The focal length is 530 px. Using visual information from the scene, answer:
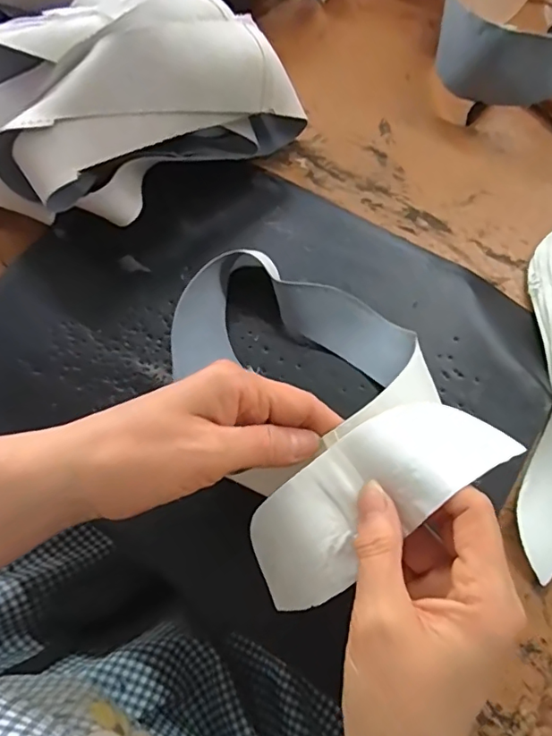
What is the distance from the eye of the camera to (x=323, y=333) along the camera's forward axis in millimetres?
396

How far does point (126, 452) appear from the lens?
8.96 inches

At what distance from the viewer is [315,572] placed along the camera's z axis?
25.0 centimetres

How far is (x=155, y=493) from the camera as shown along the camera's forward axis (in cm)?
23.7

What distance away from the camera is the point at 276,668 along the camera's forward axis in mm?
420

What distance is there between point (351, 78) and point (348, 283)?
0.254 meters

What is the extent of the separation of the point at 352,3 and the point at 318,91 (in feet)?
0.466

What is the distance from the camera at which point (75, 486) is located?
0.768 feet

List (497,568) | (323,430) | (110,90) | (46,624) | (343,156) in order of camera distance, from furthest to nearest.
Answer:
(343,156) → (46,624) → (110,90) → (323,430) → (497,568)

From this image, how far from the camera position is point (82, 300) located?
43.1 cm

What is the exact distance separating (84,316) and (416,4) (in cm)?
49.7

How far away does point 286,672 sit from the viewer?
0.414 metres

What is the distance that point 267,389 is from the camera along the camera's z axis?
0.259 meters

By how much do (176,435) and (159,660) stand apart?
242 millimetres

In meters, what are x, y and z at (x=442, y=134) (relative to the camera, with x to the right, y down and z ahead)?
(0.162, -0.226, 0.505)

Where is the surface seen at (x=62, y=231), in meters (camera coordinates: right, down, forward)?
(-0.179, -0.116, 0.470)

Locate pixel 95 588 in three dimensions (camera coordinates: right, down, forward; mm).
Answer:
(-155, 191, 470)

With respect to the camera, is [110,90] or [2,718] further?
[110,90]

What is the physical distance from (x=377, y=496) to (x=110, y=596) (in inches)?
12.93

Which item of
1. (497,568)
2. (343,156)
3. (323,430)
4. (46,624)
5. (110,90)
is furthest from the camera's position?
(343,156)

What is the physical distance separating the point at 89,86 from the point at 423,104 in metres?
0.314

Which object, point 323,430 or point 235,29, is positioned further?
point 235,29

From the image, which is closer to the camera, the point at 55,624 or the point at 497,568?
the point at 497,568
